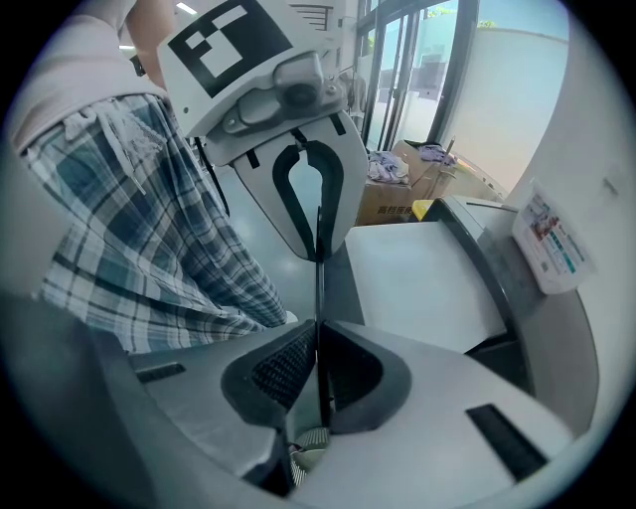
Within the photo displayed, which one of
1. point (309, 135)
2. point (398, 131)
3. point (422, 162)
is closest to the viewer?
point (309, 135)

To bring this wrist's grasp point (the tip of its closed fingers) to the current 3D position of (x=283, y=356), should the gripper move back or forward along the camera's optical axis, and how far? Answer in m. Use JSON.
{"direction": "back", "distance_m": 0.039}

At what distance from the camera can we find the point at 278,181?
0.346 ft

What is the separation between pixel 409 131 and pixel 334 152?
2.115 meters

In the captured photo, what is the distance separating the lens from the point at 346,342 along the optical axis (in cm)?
7.7

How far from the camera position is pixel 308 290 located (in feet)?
3.084

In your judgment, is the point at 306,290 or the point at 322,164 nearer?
the point at 322,164

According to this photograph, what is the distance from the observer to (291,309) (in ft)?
2.858

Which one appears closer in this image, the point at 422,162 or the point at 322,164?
the point at 322,164

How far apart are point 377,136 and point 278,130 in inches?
103.16

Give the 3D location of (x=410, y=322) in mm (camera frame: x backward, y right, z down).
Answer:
(-139, 99, 80)

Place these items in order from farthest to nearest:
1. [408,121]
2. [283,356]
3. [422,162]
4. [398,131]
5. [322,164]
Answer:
[398,131]
[408,121]
[422,162]
[322,164]
[283,356]

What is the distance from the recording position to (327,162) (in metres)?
0.108

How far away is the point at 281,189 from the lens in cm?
10.8

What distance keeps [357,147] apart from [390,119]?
7.580ft

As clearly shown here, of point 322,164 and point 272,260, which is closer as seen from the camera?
point 322,164

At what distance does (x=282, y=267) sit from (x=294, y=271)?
0.310 ft

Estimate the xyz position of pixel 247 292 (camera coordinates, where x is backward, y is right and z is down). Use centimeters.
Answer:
(-41.7, -21.8, 13.2)

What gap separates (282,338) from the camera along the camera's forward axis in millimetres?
77

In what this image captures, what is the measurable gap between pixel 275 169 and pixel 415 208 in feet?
3.352

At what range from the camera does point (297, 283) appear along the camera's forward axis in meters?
0.969

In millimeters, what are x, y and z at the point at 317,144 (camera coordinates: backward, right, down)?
(-97, -2, -77)

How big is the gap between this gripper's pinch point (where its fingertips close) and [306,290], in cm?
86.5

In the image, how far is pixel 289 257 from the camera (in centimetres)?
108.5

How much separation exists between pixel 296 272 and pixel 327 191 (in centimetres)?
93.5

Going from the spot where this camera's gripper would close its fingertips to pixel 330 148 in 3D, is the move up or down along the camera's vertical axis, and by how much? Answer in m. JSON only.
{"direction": "up", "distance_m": 0.125}

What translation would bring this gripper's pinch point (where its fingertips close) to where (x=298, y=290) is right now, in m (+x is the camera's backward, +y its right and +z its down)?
(-0.833, -0.132, 0.215)
